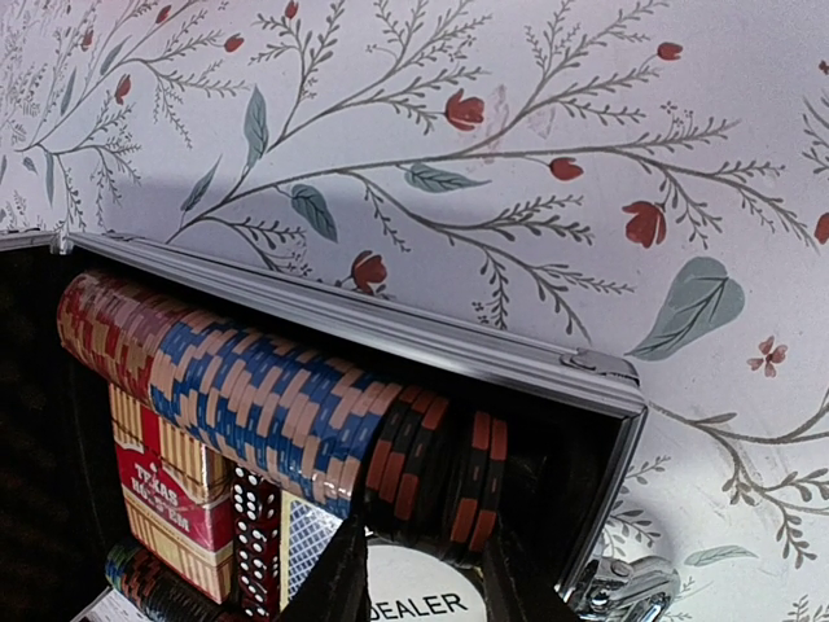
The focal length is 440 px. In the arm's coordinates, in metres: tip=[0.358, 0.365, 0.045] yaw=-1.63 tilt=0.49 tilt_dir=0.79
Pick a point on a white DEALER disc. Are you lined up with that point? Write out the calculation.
White DEALER disc: at (412, 586)
Where the gripper would land: (422, 534)
Error right in the picture ≈ -0.006 m
Error up in the picture ≈ -0.023 m
Picture right, in the arm's axes = (cos(yaw), sin(yaw)) = (cos(-1.63), sin(-1.63)) = (-0.059, -0.998)
Picture up, in the arm's axes = (-sin(yaw), cos(yaw)) = (0.998, -0.059)
Move = error right × picture right + error up × picture up = -0.006 × (-0.059, -0.998) + (-0.023) × (0.998, -0.059) = (-0.023, 0.007) m
Goal = tip + move = (0.358, 0.365) + (-0.023, 0.007) = (0.335, 0.372) m
Distance to move = √((-0.023)² + 0.007²) = 0.024 m
Lined up (within 0.02 m)? 0.024 ≥ 0.02, so no
